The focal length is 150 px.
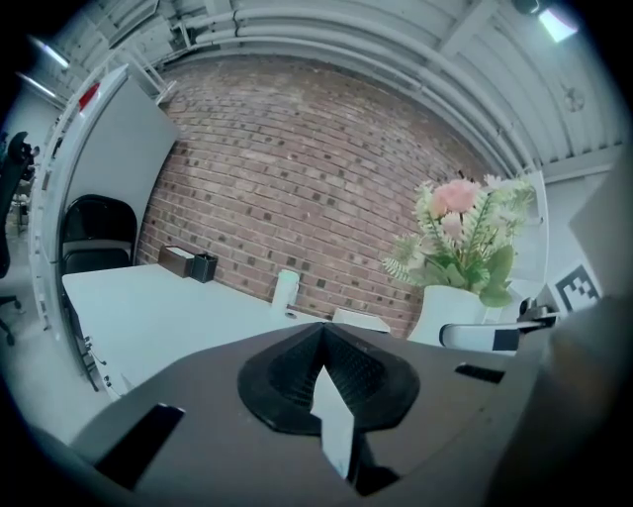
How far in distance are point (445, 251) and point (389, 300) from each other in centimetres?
77.5

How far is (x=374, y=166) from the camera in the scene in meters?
0.75

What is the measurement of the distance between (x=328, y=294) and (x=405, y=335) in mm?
605

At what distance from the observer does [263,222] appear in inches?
27.89

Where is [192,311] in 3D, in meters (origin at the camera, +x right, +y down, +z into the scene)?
(-0.421, 0.200, 0.397)

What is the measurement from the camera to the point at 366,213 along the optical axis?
75.6cm

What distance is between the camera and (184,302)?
0.41 meters

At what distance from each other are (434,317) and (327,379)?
14.38 inches

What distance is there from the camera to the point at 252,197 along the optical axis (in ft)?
2.29

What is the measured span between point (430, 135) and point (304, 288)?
140.8cm

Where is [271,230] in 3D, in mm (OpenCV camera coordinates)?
(-227, -109, 714)

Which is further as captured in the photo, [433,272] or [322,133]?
[322,133]

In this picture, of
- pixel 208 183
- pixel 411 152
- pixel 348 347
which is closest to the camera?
pixel 348 347

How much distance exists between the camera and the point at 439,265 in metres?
0.14

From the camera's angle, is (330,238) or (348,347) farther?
(330,238)

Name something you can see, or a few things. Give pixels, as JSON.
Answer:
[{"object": "flowers", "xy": [461, 233]}]

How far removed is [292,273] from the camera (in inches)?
25.63

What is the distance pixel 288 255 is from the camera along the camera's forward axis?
0.73 m
